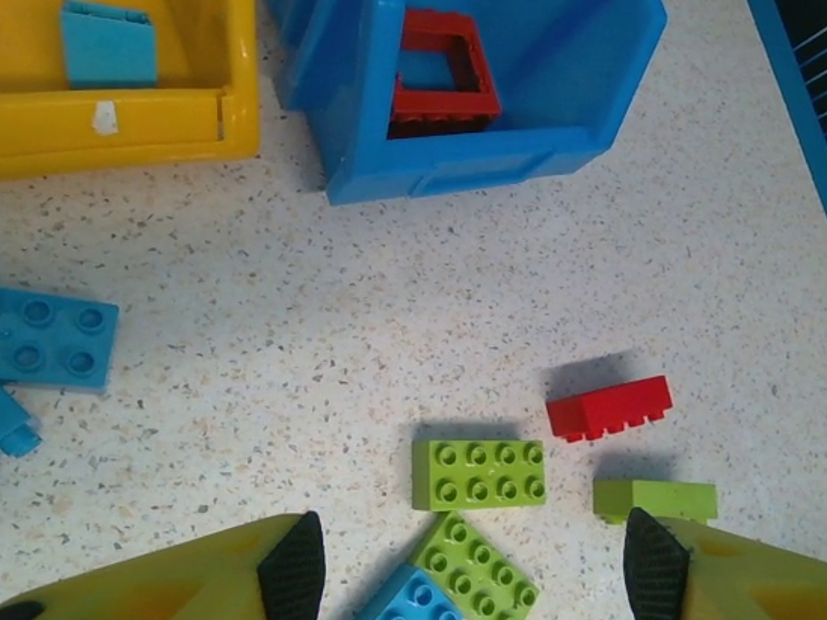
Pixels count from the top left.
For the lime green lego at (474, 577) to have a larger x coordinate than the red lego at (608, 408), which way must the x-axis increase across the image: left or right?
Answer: left
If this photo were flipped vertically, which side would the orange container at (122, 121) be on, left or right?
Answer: left
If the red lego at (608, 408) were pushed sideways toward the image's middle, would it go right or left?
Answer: left
